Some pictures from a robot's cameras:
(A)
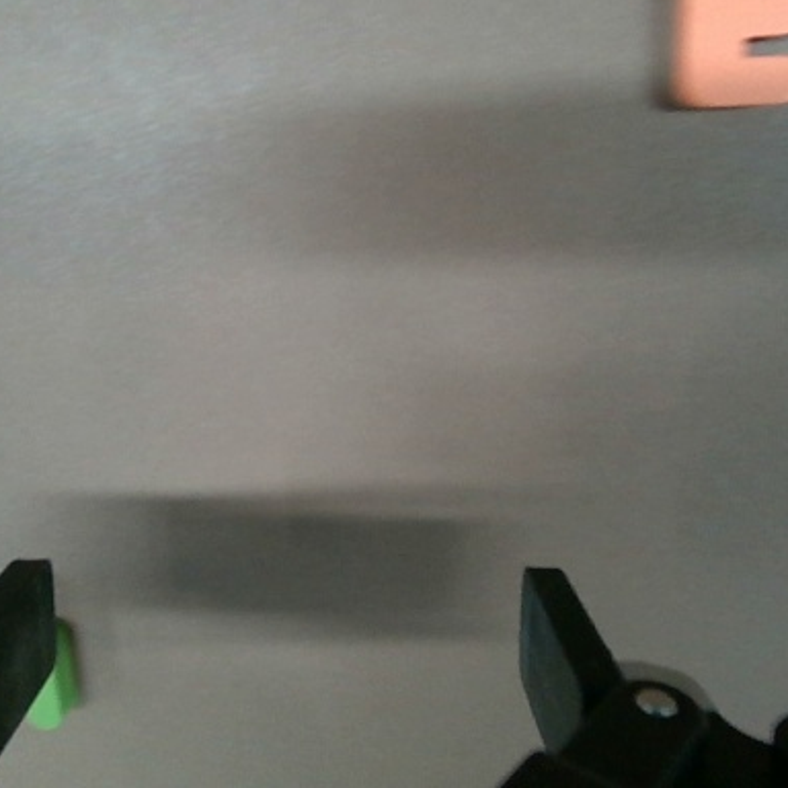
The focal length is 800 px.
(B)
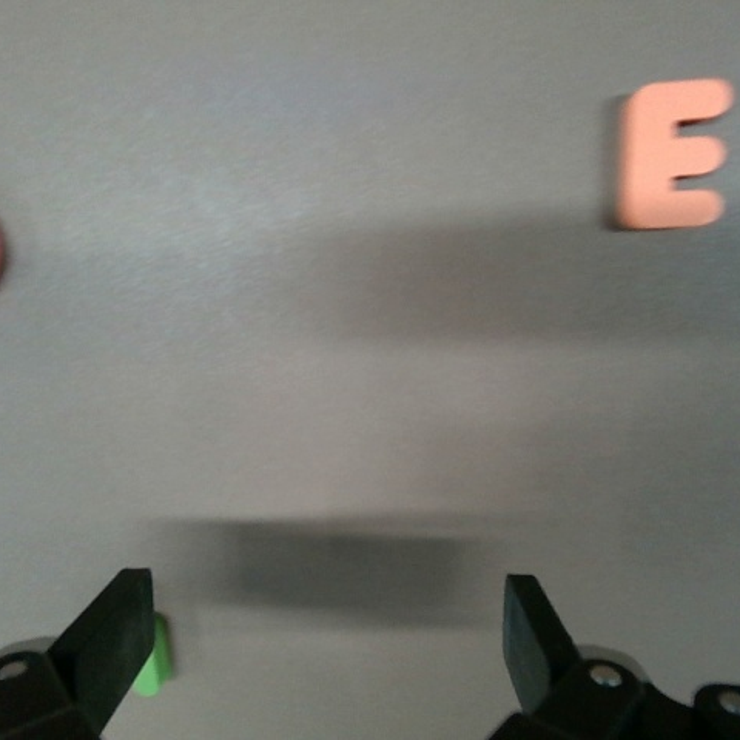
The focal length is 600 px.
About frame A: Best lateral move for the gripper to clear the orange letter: left.
